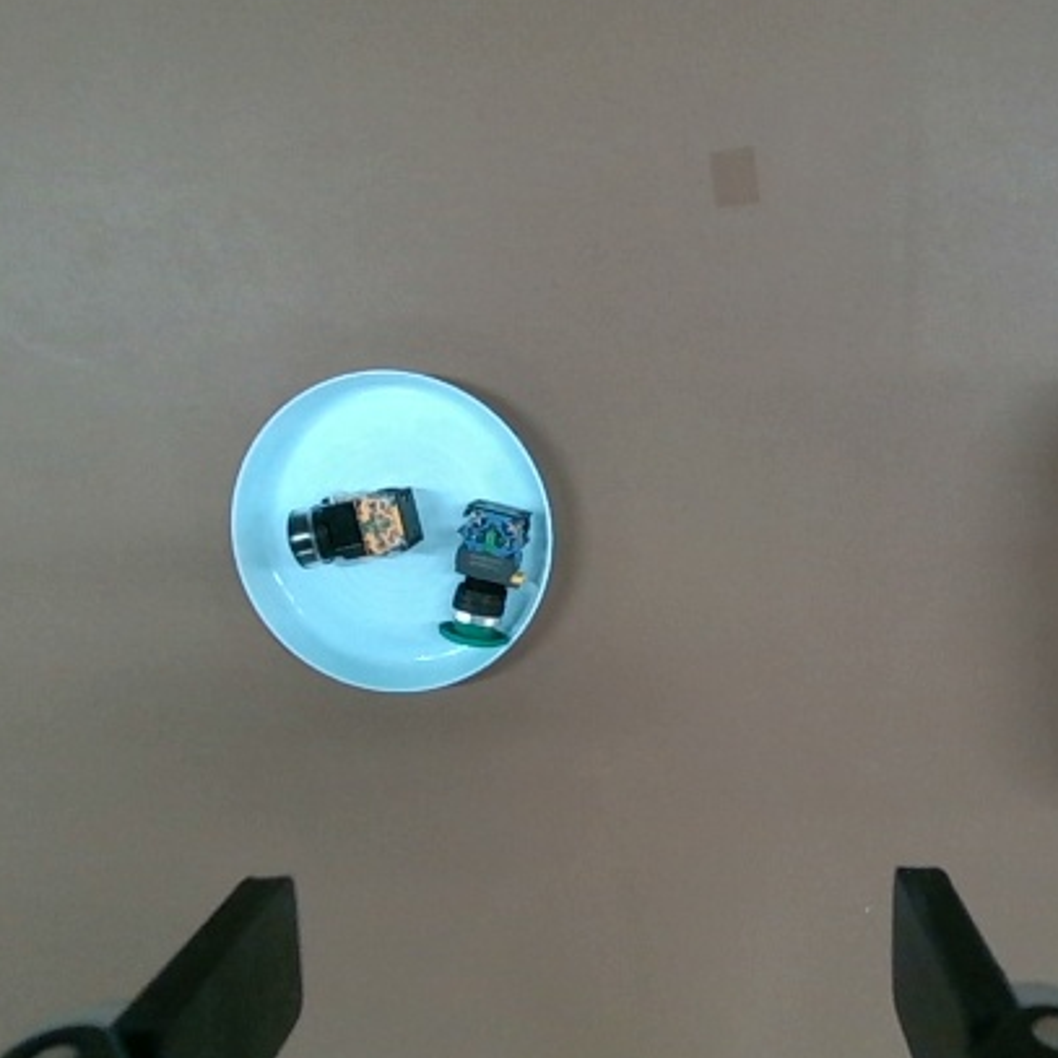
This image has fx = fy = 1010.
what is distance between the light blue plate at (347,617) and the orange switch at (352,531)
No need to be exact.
About 6 cm

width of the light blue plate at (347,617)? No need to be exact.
About 19 cm

